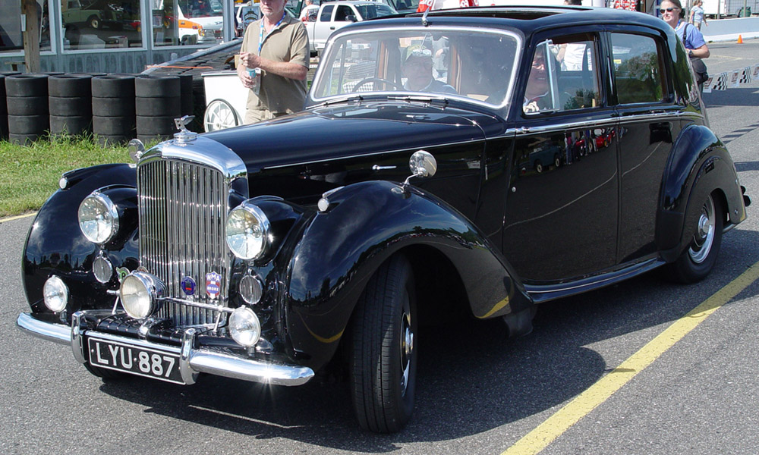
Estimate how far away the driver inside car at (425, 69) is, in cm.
434.0
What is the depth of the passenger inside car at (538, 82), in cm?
416.4
